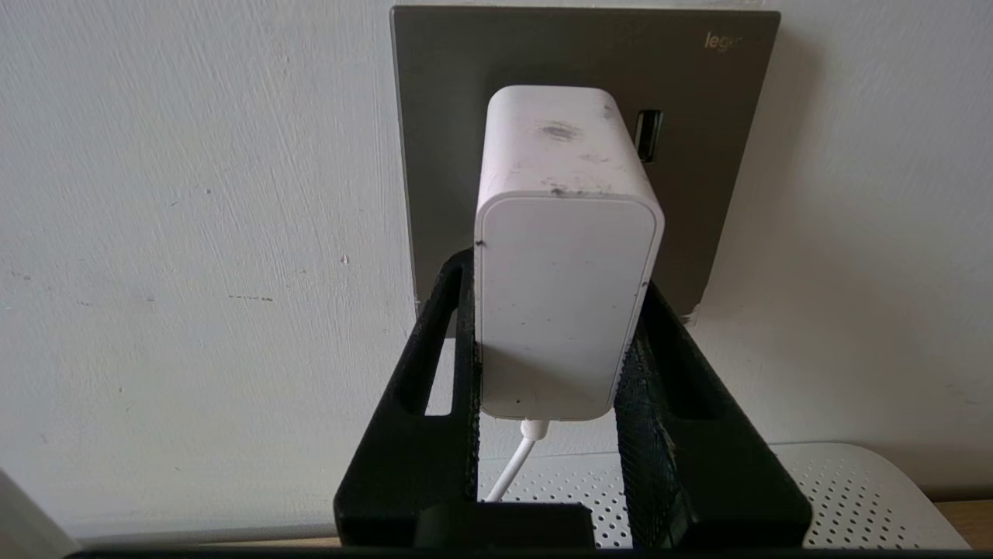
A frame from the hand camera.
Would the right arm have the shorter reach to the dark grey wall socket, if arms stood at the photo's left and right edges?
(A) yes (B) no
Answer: A
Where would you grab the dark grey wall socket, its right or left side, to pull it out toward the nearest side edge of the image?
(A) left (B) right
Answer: B
